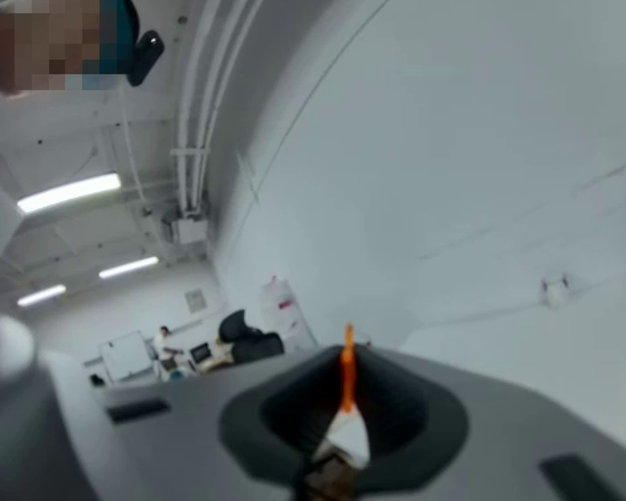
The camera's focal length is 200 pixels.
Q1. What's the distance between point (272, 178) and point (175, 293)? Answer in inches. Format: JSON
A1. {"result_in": 196.7}

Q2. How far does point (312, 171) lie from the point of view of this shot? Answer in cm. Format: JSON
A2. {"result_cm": 117.5}

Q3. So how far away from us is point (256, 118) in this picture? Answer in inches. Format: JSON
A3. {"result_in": 63.6}

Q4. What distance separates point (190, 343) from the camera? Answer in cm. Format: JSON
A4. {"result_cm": 459.9}

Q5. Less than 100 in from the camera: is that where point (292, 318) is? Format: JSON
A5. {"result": true}

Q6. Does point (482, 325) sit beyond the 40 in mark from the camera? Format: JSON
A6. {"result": false}

